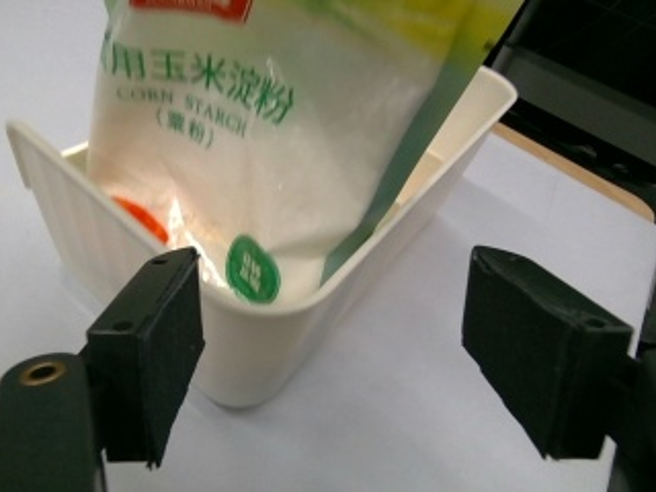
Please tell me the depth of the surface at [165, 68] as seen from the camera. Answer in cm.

13.1 centimetres

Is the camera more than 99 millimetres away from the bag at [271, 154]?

yes

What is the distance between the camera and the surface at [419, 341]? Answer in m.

0.244 metres

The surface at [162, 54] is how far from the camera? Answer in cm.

12.7 centimetres

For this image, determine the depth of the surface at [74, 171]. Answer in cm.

12.9 centimetres

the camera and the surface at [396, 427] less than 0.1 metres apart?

no

